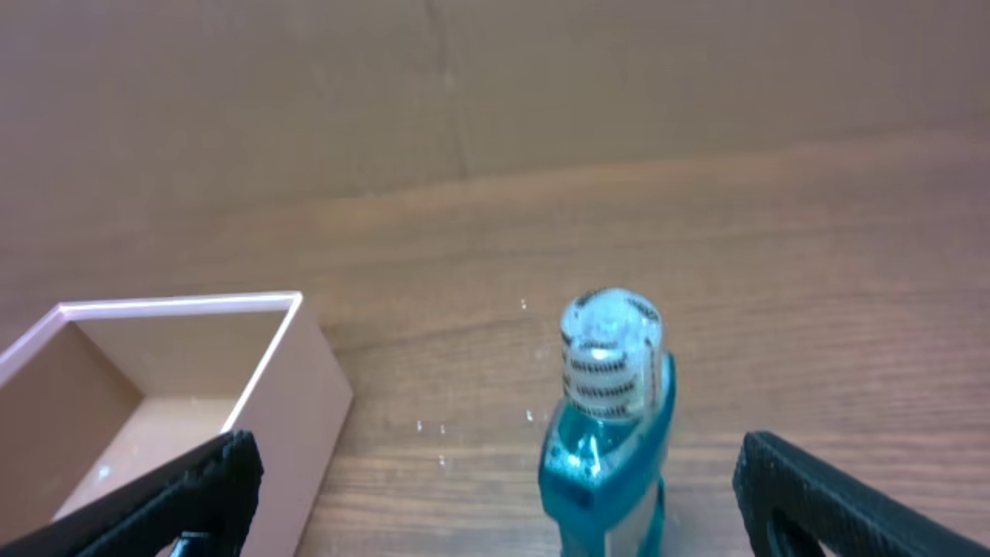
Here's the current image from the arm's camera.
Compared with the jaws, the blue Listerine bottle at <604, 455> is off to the right.
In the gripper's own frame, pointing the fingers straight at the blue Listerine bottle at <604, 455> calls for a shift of 3.6 centimetres to the right and 4.9 centimetres down.
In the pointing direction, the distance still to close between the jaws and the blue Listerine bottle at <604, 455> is 5.2 centimetres.
